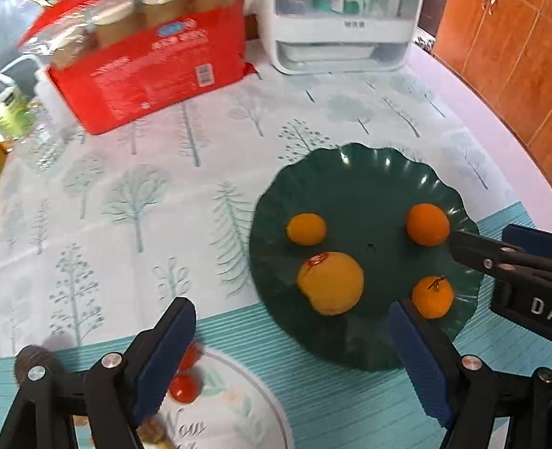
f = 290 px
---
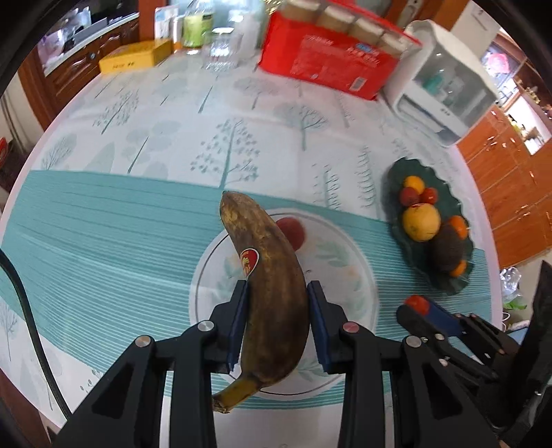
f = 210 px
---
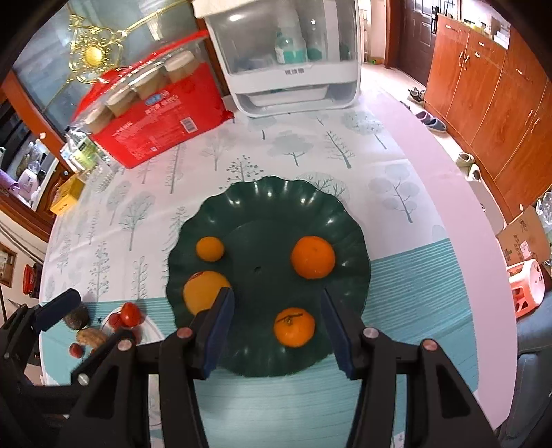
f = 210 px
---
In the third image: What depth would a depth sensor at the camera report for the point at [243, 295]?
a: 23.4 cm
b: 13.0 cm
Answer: a
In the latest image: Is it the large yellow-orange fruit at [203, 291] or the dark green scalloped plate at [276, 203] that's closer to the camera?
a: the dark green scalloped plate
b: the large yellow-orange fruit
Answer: b
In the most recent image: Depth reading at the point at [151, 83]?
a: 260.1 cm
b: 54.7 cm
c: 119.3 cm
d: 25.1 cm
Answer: d
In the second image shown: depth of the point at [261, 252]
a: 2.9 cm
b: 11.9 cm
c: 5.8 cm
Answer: b
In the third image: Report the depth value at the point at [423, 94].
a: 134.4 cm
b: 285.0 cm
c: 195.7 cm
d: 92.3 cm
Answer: a
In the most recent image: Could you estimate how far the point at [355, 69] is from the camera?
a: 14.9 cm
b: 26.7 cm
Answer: b
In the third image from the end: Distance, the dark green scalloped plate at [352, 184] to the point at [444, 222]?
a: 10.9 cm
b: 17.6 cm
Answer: a
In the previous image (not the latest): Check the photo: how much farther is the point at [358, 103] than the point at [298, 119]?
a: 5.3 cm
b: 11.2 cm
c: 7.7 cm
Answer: c
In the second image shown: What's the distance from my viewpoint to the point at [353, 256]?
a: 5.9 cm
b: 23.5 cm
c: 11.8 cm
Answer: b
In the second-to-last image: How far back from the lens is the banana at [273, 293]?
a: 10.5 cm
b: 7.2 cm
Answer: a
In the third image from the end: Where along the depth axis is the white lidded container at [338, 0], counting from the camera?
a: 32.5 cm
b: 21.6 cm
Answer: a
